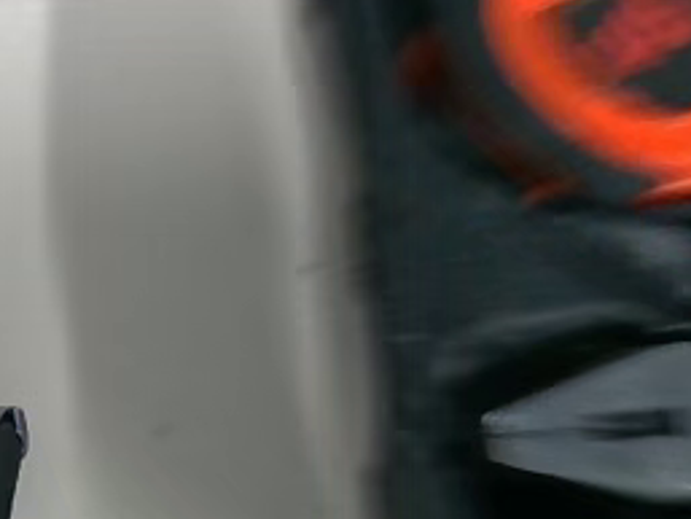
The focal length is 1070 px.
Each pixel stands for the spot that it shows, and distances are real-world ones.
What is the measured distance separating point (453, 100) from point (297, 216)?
2.9cm

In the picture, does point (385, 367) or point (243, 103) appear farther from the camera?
point (243, 103)

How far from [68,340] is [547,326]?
6.6 cm

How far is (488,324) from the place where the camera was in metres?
0.14

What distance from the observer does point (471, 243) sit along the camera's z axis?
5.73 inches

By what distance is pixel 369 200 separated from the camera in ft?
0.48

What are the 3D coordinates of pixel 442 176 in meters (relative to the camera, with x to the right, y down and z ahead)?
(0.013, -0.011, 0.150)

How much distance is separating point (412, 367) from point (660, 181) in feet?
0.17

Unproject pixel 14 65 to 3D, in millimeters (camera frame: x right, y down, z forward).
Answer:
(-51, -30, 165)

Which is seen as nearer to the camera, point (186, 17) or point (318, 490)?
point (318, 490)

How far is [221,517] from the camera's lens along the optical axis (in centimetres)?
13.9

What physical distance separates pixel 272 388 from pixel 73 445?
0.03 meters

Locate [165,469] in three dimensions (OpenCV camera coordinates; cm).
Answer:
(-2.5, 2.9, 14.1)

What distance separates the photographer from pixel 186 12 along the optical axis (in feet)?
0.58

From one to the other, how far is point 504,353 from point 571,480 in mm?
19

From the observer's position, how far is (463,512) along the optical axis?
12.8 cm

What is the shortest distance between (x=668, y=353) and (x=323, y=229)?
5.4cm

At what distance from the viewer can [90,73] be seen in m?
0.17

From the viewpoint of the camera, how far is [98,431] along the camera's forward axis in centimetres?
14.1

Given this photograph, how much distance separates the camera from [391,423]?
0.436ft

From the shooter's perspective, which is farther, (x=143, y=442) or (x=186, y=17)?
(x=186, y=17)
